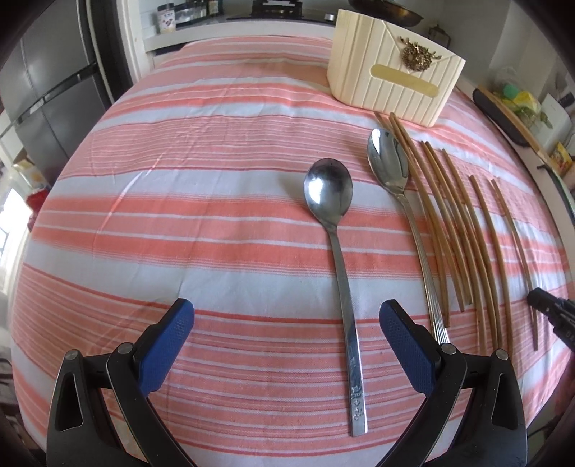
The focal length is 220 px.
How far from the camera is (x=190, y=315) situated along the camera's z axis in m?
0.10

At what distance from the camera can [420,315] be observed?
0.12m

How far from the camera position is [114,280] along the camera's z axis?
4.52 inches

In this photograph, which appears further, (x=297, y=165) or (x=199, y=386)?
(x=297, y=165)

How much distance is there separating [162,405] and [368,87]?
1.129 ft

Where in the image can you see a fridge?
[43, 93]

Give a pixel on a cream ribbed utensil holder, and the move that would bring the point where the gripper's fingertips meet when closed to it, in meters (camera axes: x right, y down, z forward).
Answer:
(392, 83), offset (0.128, -0.220, 0.065)

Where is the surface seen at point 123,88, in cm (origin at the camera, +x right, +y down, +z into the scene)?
(-52.2, -48.0, 44.6)

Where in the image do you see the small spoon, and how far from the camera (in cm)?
(331,230), 14.5 cm

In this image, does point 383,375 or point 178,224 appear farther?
point 178,224

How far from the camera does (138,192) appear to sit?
0.489 ft

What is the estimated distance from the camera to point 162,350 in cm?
7.2

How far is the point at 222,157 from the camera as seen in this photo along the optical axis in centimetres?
17.1

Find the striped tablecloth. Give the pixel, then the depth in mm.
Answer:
[180, 201], 147 mm

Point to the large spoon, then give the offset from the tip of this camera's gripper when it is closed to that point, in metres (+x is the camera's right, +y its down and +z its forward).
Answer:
(400, 196), offset (0.096, -0.069, 0.036)

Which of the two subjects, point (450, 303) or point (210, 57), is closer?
point (450, 303)

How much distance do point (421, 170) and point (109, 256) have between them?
0.28 metres

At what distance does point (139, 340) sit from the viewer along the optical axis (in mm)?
68

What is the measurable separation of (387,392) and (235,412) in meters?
0.09

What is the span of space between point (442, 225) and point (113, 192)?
28.7 centimetres

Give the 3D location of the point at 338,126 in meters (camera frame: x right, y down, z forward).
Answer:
(0.055, -0.115, 0.206)

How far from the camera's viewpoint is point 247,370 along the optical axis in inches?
3.97
